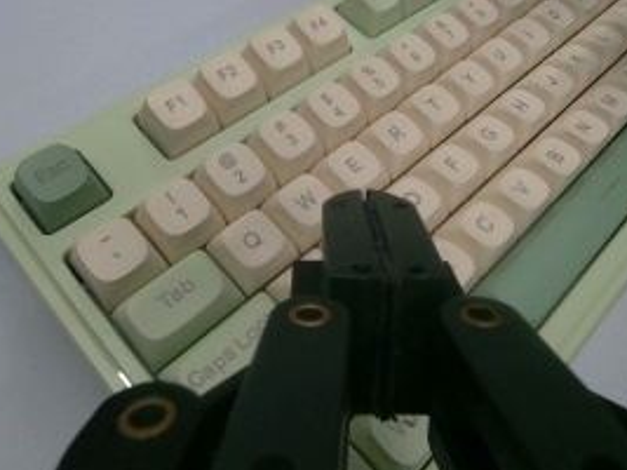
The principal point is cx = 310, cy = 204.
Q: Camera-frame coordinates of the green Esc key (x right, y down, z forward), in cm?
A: (-6.2, -0.5, 12.6)
